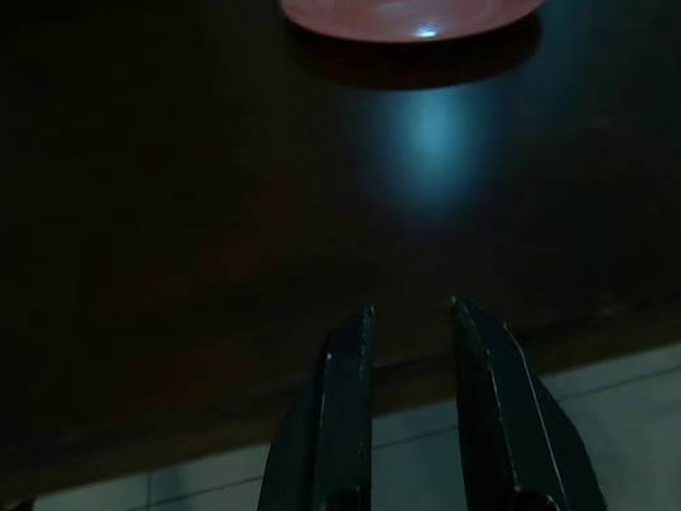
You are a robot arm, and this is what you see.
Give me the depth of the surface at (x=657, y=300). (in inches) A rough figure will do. Approximately 7 inches
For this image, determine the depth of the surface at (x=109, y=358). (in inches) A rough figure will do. Approximately 8 inches
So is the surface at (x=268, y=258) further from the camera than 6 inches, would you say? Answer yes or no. Yes
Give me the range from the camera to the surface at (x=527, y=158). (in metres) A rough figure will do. Approximately 0.24 metres
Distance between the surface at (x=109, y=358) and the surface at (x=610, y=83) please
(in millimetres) Approximately 268 millimetres
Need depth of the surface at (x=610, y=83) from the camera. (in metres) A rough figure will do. Approximately 0.27 metres
